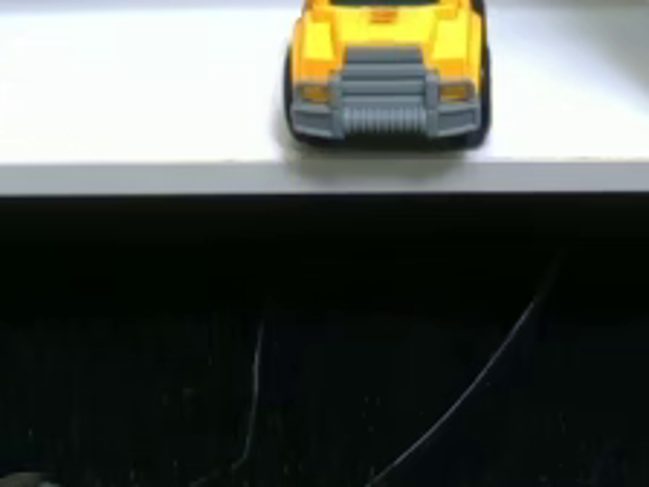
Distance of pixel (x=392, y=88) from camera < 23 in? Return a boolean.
true
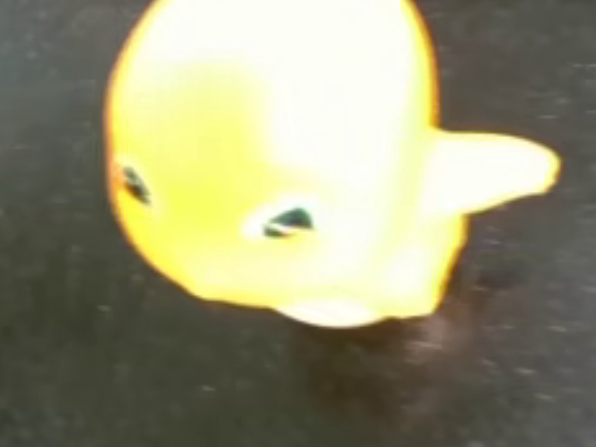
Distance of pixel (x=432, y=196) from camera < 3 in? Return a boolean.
false
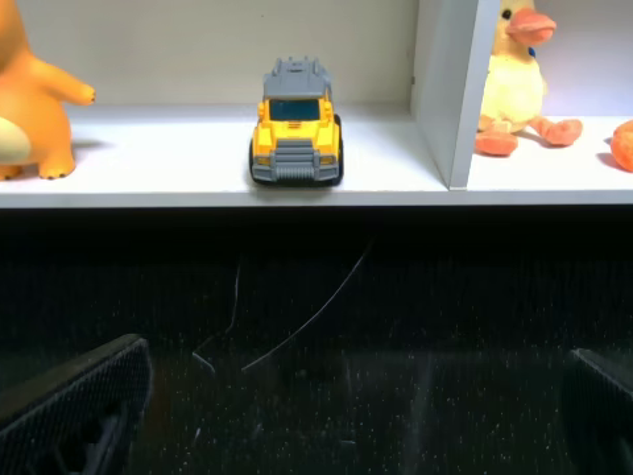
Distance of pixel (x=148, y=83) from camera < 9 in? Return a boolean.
false
